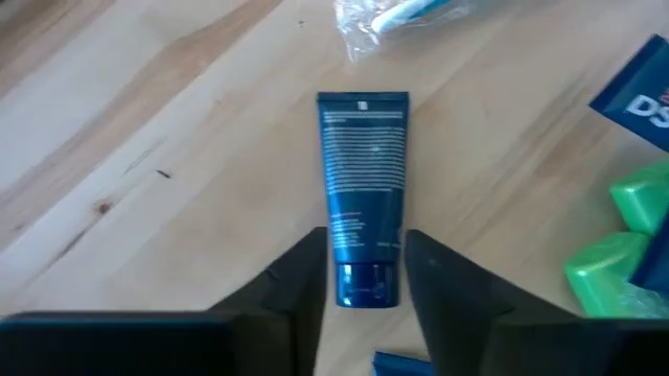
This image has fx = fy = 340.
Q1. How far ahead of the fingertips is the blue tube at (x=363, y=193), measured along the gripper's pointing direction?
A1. Something like 1.4 in.

